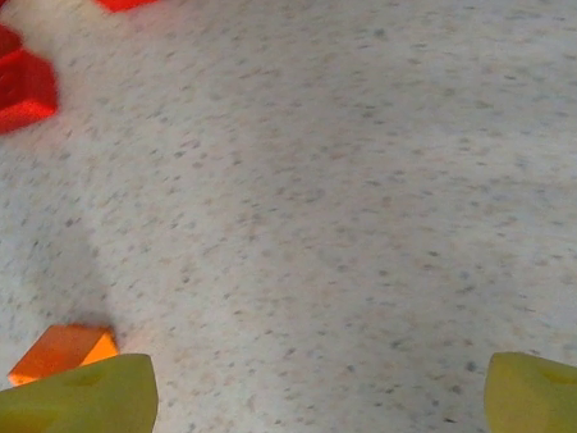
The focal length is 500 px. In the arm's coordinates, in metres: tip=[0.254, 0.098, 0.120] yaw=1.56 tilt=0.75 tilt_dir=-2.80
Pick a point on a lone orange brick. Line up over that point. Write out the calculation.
Lone orange brick: at (60, 350)
Where the gripper would land: (404, 342)
Gap right in the picture ≈ -0.147 m
Gap up in the picture ≈ -0.005 m
Picture right, in the arm's axes = (cos(yaw), sin(yaw)) = (cos(1.56), sin(1.56)) = (0.011, 1.000)
Picture up, in the arm's axes = (-sin(yaw), cos(yaw)) = (-1.000, 0.011)
Move = gap right × picture right + gap up × picture up = -0.147 × (0.011, 1.000) + (-0.005) × (-1.000, 0.011) = (0.003, -0.147) m
New position = tip + move = (0.254, 0.098) + (0.003, -0.147) = (0.257, -0.049) m
Distance to move = √(0.003² + (-0.147)²) = 0.147 m
Lined up already (within 0.02 m)? 0.147 ≥ 0.02, so no
